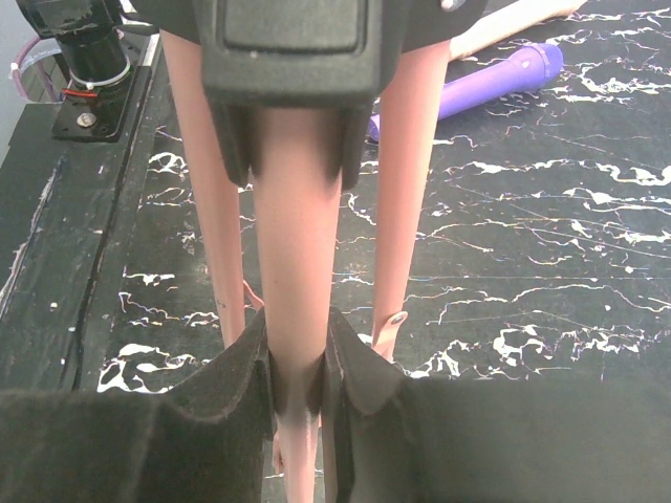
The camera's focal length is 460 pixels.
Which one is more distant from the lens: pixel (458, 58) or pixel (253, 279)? pixel (458, 58)
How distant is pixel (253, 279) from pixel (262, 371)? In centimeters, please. 29.5cm
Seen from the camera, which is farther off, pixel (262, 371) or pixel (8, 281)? pixel (8, 281)
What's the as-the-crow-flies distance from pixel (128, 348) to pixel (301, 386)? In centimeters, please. 28.7cm
